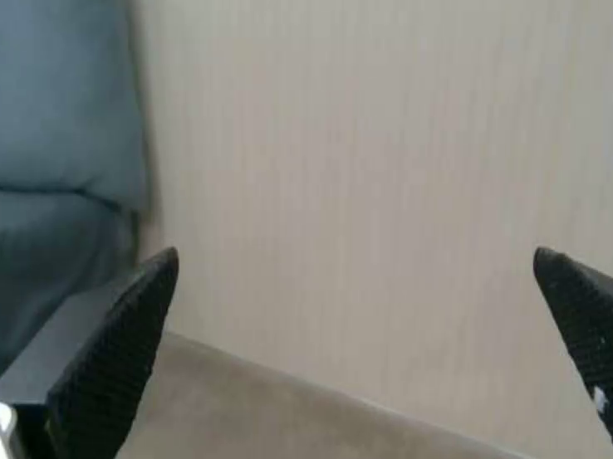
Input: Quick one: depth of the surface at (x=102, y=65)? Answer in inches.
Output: 33.6
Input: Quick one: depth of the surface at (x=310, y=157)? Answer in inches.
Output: 30.7
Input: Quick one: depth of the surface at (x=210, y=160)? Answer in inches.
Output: 34.9
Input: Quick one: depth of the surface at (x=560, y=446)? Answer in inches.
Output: 27.3
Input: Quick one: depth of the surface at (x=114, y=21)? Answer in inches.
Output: 33.6
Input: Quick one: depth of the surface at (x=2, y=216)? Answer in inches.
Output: 30.4
